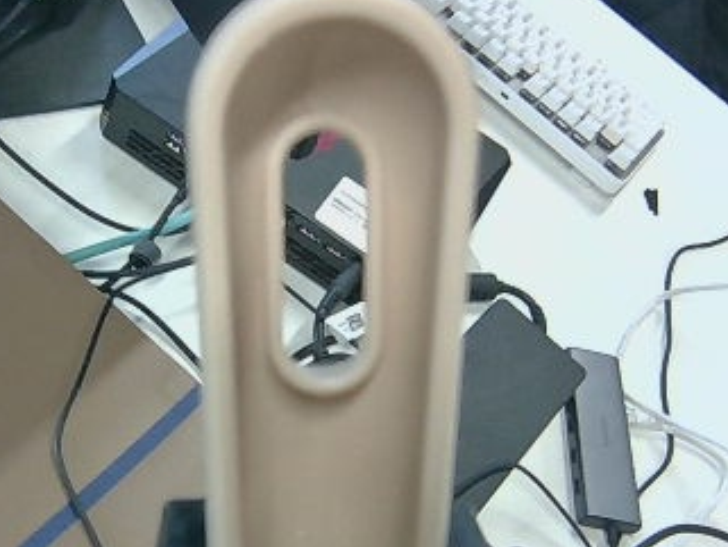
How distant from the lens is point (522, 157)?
87.7 cm

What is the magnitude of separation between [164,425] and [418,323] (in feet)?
1.498

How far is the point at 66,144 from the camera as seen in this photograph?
2.266 ft

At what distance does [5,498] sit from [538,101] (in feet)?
1.778

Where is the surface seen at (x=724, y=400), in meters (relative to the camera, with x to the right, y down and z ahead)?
(0.260, 0.093, 0.800)

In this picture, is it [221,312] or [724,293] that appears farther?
[724,293]

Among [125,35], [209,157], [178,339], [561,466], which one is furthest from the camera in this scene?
[125,35]

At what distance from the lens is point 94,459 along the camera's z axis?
543mm

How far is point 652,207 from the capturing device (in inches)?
35.35

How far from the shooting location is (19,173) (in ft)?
2.162

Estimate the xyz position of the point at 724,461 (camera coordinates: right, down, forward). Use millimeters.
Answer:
(249, 132, 764)

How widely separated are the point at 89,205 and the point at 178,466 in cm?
19.7

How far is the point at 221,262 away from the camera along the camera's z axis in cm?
12.4

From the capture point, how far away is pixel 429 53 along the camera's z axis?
12.0cm

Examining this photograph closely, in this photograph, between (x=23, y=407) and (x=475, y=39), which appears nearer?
(x=23, y=407)

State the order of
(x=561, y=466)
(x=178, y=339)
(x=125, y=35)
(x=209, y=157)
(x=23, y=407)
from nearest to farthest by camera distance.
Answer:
1. (x=209, y=157)
2. (x=23, y=407)
3. (x=178, y=339)
4. (x=561, y=466)
5. (x=125, y=35)

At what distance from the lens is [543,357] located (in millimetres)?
740

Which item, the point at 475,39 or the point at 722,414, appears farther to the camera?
the point at 475,39

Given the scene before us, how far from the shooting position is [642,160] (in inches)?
36.38

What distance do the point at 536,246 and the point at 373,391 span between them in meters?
0.696

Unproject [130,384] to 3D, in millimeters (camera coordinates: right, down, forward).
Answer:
(-129, 61, 575)

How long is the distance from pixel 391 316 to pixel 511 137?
0.762 metres

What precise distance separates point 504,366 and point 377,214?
1.961ft
